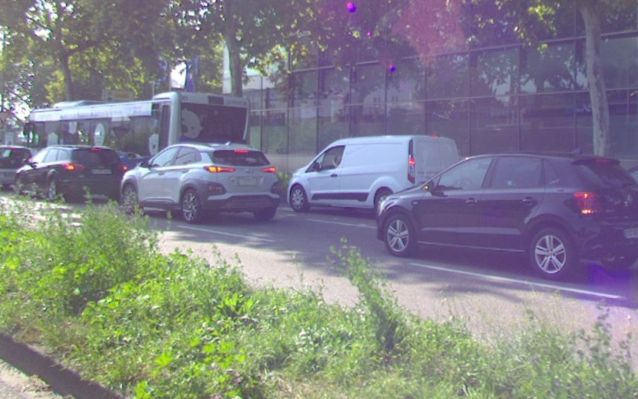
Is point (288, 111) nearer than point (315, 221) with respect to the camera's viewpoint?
No

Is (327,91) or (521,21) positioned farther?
(327,91)

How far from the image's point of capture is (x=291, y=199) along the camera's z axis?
1805 cm

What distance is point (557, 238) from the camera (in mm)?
8132

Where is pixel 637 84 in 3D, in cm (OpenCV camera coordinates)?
(1103, -382, 2419)

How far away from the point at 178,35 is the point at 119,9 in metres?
4.44

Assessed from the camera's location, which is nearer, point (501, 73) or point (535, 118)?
point (535, 118)

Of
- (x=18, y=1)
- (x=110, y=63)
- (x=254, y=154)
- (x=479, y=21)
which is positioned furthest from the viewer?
(x=110, y=63)

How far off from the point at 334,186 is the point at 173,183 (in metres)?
3.59

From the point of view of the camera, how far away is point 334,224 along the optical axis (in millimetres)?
15407

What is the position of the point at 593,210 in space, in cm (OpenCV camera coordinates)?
(295, 13, 770)

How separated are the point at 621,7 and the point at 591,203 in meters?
7.54

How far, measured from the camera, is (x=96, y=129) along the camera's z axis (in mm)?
29290

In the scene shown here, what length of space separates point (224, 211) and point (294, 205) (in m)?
3.74

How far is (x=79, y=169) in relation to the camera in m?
20.0

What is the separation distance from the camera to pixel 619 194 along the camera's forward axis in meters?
7.73

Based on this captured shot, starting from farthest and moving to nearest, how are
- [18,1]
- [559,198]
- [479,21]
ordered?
[18,1] > [479,21] > [559,198]

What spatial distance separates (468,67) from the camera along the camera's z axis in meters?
35.6

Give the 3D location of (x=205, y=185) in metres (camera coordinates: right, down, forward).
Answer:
(-2.05, -0.28, 14.33)

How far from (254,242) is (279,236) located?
3.97 ft

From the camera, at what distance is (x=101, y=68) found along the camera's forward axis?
143 ft

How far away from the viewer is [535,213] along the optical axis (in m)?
8.23

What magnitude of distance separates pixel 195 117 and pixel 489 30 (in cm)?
883
